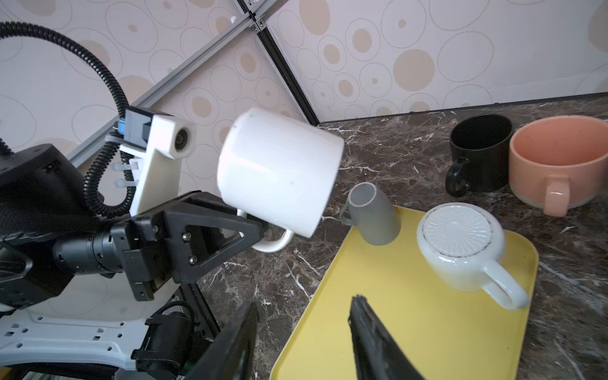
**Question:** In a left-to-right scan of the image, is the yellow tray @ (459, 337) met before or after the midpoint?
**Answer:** after

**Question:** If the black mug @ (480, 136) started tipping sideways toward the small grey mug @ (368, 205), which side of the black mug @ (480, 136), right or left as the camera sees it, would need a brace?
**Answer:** left

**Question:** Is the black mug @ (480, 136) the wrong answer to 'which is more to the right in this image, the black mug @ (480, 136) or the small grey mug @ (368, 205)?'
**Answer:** no

